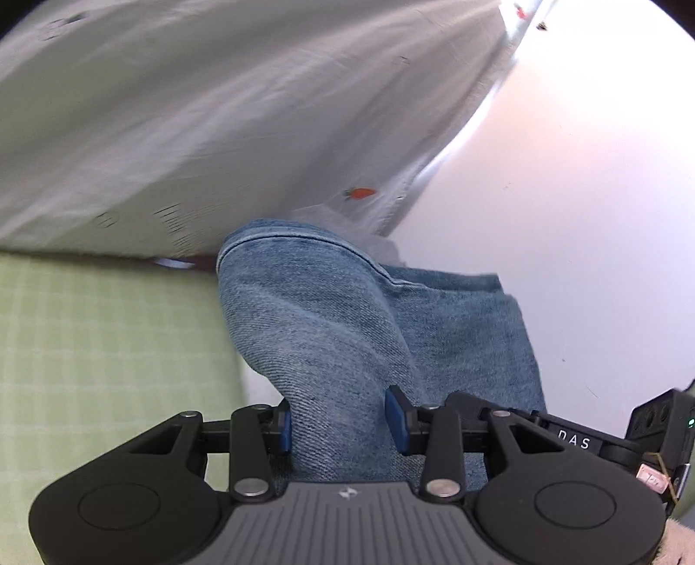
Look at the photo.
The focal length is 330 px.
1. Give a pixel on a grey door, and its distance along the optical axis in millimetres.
No grey door visible.
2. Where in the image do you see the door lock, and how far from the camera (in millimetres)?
Not found.
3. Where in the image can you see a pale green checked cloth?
100,348
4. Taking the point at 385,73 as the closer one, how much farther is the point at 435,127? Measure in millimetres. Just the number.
126
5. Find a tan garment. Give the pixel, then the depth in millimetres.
Not visible.
